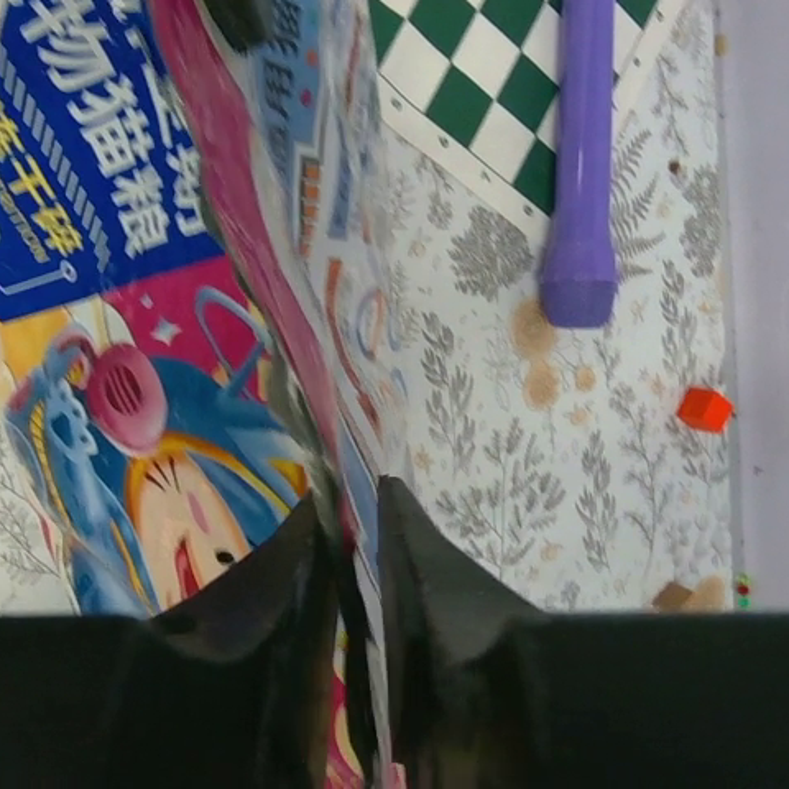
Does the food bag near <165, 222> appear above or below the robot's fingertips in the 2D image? In the 2D image, the food bag near <165, 222> is above the robot's fingertips.
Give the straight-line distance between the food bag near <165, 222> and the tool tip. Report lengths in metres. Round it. About 0.08 metres.
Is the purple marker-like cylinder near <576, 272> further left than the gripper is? No.
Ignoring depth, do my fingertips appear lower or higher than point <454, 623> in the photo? In the photo, the fingertips appear higher than point <454, 623>.
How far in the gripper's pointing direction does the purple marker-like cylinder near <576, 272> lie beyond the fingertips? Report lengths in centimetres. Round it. 26 centimetres ahead.
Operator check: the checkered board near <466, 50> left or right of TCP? Looks like right.
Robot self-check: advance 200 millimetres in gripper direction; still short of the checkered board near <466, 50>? Yes.
